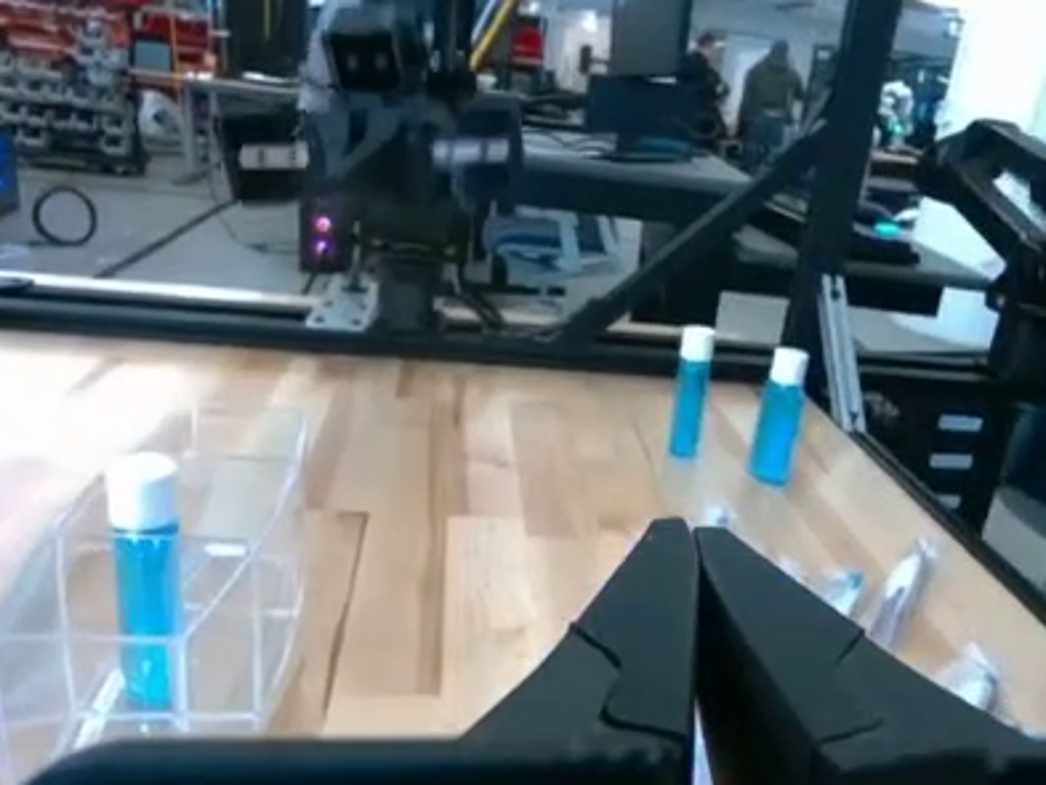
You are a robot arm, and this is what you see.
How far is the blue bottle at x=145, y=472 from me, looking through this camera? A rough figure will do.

30 cm.

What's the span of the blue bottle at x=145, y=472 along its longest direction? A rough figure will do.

10 cm.

